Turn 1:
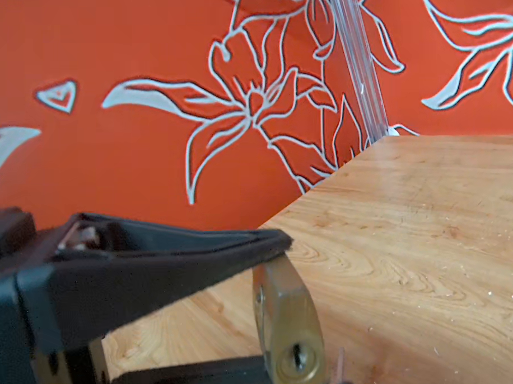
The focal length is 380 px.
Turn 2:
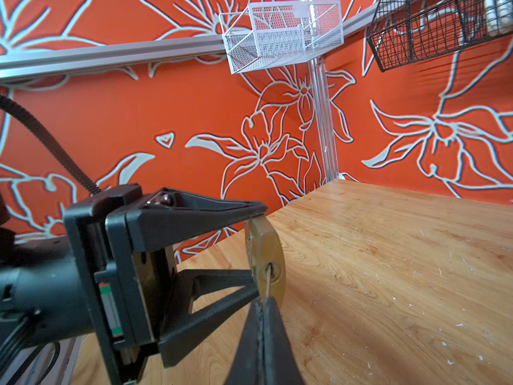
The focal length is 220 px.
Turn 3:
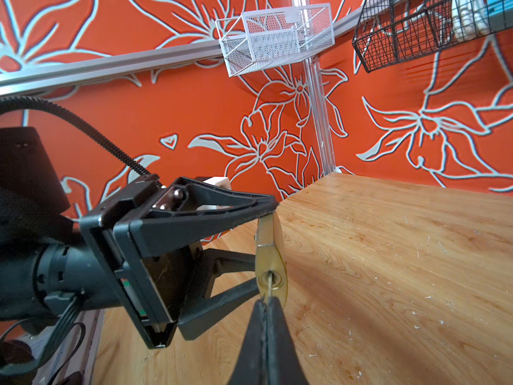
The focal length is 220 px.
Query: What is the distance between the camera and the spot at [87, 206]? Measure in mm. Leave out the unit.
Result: 491
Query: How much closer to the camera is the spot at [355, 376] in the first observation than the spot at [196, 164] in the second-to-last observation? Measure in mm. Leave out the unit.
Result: 263
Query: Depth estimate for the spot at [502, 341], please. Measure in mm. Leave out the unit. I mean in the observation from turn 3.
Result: 209
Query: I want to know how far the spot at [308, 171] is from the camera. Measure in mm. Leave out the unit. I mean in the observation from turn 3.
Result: 762
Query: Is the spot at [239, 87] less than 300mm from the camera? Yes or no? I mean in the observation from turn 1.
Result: No.
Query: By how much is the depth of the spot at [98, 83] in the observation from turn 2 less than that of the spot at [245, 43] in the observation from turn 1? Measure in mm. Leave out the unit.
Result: 184
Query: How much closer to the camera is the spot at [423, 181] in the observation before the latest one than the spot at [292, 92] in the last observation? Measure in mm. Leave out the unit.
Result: 165
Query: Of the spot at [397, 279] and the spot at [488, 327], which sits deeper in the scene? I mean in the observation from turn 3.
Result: spot at [397, 279]
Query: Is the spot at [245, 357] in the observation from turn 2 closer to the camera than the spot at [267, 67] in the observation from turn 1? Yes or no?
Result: Yes.
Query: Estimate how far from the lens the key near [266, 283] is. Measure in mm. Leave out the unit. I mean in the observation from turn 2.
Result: 127
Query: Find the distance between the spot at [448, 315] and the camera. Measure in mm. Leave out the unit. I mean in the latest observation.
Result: 245
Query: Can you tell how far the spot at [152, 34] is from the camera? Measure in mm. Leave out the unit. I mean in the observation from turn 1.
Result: 547
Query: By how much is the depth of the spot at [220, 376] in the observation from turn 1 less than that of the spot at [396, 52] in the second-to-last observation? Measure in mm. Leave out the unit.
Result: 282
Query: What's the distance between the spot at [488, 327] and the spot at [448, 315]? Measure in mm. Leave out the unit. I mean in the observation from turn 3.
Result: 32
